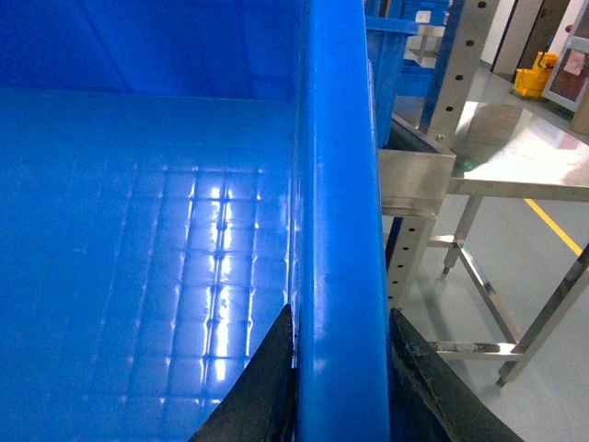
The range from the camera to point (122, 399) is 0.20 metres.
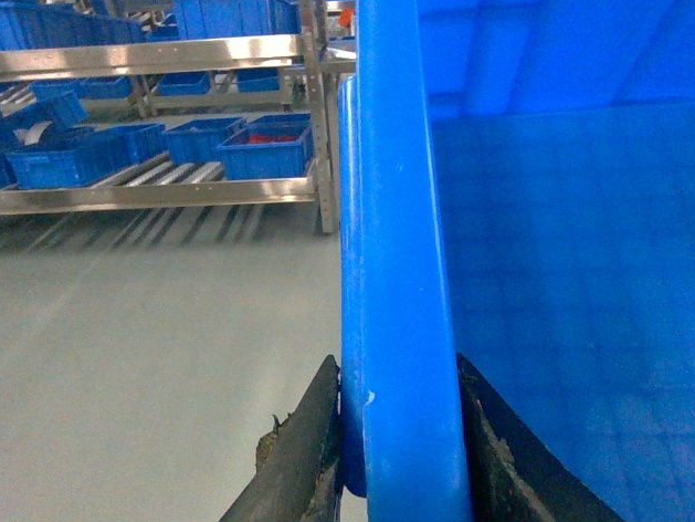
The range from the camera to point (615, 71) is 0.25 metres.
